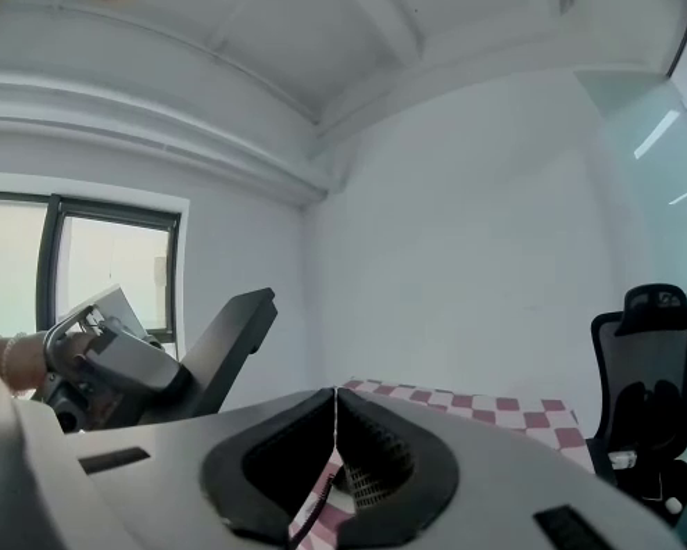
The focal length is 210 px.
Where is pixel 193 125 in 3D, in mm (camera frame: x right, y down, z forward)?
(-820, -842, 877)

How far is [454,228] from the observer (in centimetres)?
117.3

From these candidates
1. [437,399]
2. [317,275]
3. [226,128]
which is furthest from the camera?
[317,275]

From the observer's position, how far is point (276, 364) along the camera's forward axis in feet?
5.18

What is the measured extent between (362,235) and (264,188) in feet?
2.96

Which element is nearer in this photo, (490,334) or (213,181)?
(490,334)

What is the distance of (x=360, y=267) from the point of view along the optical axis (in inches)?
62.13

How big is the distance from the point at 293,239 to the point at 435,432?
6.327ft

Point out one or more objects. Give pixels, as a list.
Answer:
- black office chair (646, 386)

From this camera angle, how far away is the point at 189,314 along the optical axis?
114.2 cm

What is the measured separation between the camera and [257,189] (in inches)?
64.21

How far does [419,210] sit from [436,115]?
2.411 ft

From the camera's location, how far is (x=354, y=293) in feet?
5.22

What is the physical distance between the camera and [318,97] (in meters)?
2.08

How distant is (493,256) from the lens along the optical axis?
40.52 inches

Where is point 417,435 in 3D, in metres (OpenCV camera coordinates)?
(0.026, 0.056, 0.061)

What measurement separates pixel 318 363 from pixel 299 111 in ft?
8.95

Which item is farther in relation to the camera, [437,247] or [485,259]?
[437,247]
